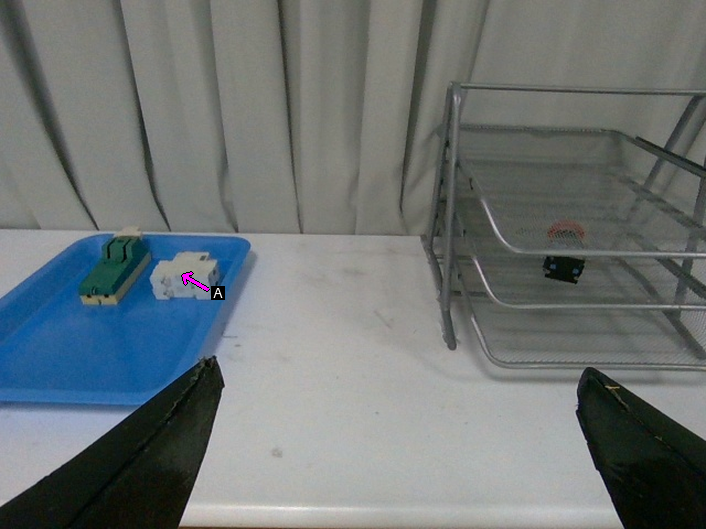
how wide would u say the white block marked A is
approximately 8.5 cm
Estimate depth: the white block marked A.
approximately 55.7 cm
